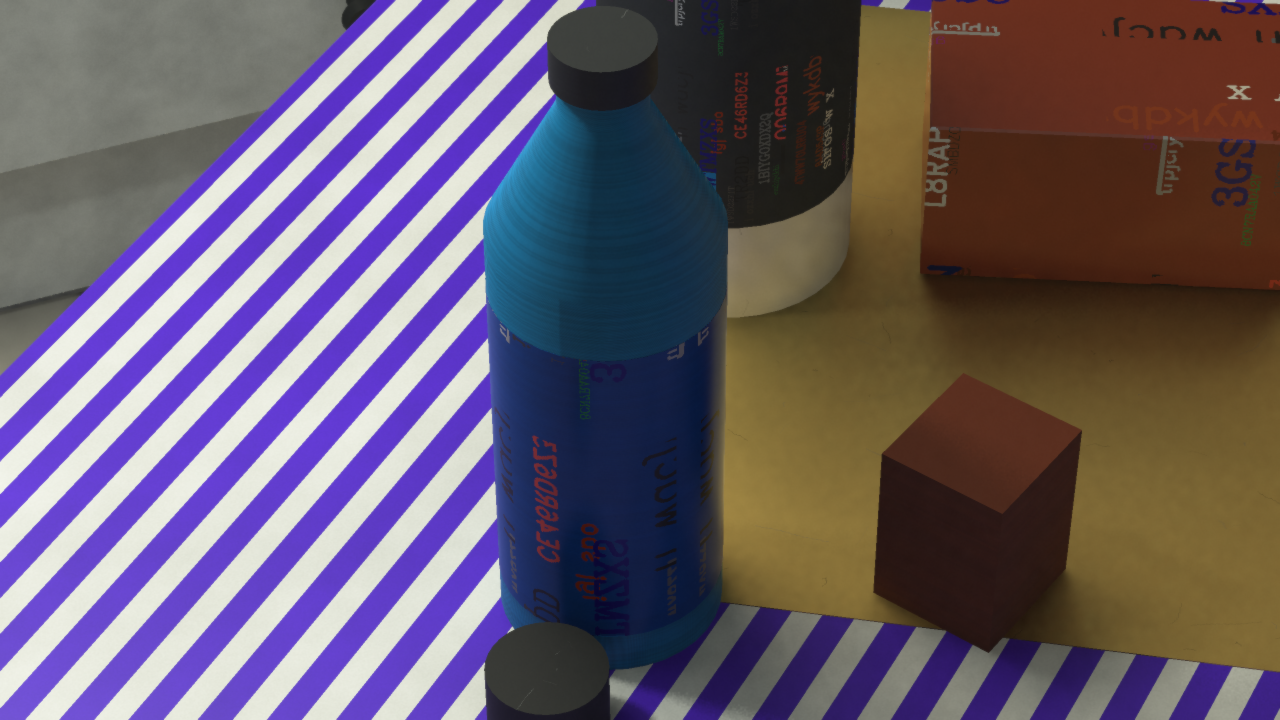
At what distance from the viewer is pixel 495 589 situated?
3.352 ft

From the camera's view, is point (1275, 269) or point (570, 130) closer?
point (570, 130)

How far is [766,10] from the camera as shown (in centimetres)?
103.0

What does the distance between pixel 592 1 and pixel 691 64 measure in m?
0.215

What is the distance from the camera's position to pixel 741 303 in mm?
1112

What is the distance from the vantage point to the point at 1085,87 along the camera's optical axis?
1.104 meters

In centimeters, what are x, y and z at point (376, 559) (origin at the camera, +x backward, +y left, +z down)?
(-103.2, 8.4, 6.3)

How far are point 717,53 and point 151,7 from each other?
1.027 m

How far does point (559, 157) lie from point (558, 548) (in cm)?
13.5

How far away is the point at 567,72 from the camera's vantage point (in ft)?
2.857

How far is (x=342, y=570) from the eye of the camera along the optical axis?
40.49 inches

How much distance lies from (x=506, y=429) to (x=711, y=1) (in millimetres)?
166

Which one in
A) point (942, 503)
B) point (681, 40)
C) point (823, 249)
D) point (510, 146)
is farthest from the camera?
point (510, 146)

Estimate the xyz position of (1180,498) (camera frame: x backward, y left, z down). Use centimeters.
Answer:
(-105.0, -17.5, 4.5)

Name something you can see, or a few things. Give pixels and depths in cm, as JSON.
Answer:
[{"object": "bottle", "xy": [608, 356], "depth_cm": 90.9}]

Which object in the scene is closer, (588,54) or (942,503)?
(588,54)

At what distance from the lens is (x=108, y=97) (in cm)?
203.8

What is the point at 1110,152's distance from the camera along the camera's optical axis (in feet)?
3.574
